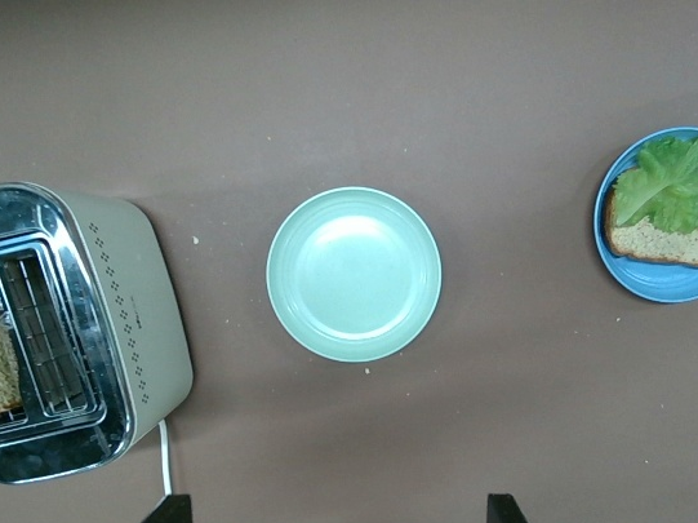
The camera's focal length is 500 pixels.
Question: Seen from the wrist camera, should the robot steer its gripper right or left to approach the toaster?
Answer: left

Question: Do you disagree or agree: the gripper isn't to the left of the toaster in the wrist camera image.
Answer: agree

